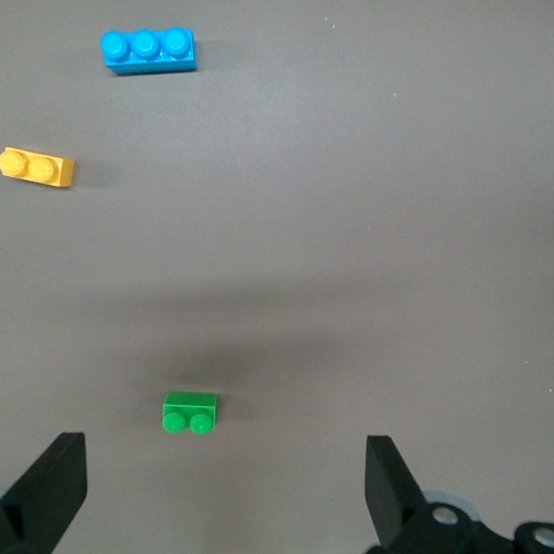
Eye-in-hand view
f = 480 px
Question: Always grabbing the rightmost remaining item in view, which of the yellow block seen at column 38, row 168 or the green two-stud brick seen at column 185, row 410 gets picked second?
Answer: the yellow block

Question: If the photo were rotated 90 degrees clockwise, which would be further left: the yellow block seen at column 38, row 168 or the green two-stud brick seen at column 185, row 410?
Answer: the green two-stud brick

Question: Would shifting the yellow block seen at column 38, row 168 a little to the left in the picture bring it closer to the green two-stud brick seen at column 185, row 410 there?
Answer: no

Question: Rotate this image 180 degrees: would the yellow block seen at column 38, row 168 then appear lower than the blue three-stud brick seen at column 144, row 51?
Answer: no

